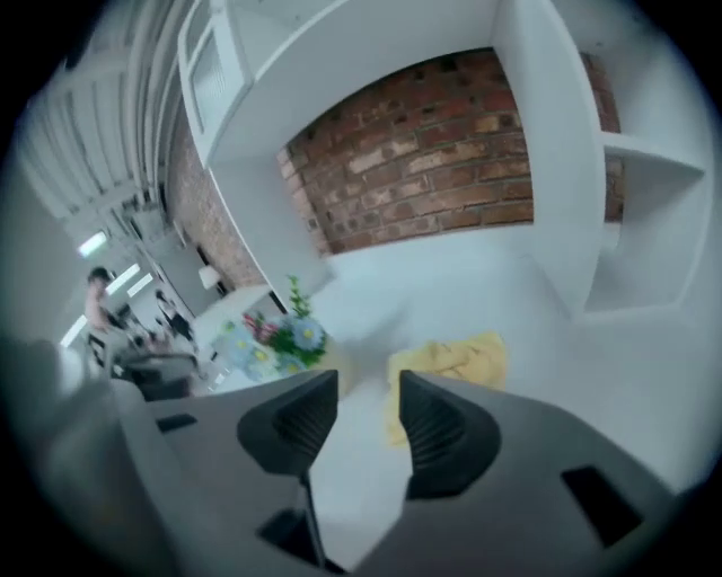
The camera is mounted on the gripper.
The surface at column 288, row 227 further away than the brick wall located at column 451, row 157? yep
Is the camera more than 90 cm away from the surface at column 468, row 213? nope
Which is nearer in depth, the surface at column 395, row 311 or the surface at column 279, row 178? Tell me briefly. The surface at column 395, row 311 is closer to the camera.
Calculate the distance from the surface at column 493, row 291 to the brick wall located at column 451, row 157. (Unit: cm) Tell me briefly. roughly 35.2 cm
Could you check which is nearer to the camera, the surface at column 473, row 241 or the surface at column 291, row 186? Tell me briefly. The surface at column 473, row 241, by the look of it.
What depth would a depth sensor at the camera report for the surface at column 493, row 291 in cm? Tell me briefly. 30.2 cm or so.
